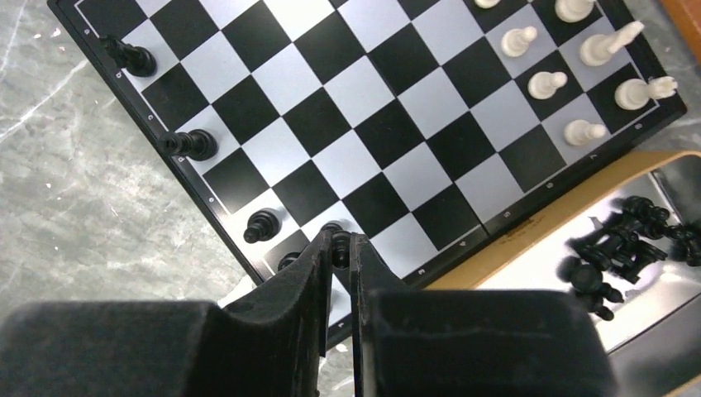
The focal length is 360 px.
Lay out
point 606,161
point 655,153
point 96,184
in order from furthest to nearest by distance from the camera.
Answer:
point 96,184 → point 606,161 → point 655,153

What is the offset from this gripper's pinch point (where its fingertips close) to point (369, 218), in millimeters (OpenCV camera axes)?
(14, -5, 78)

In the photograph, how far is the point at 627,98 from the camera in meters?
0.209

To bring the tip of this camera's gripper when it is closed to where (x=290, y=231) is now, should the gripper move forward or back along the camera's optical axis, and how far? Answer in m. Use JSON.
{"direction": "forward", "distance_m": 0.080}

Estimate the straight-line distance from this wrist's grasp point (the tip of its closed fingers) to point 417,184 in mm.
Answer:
91

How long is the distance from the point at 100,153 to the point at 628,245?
0.359 metres

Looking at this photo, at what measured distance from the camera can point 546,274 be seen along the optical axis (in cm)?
24.4

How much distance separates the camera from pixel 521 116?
8.58 inches

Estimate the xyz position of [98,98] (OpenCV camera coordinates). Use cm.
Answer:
(-17.4, -6.6, 23.9)

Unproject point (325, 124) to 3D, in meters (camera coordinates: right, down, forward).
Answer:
(-0.020, -0.044, 0.221)

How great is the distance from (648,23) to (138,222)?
0.360 m

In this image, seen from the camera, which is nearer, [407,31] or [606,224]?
[407,31]

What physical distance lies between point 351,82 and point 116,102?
0.526ft

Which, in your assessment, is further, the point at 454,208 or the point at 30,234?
the point at 30,234

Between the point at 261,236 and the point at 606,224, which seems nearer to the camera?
the point at 261,236

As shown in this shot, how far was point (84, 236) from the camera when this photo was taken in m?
0.250

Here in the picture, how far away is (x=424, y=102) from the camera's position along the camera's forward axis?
0.218 metres

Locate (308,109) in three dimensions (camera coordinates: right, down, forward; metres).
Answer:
(-0.030, -0.053, 0.220)

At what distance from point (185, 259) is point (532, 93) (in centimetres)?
25.1

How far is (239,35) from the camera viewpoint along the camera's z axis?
0.216 meters

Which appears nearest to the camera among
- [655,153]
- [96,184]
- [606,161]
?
[655,153]

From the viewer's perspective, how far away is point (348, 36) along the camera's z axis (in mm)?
215

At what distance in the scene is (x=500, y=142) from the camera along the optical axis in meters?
0.220

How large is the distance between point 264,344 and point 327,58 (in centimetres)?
19.7

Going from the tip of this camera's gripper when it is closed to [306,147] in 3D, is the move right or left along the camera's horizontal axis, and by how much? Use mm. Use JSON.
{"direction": "left", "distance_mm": 26}

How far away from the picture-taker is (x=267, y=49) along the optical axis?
21.6 centimetres

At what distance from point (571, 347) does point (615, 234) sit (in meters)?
0.254
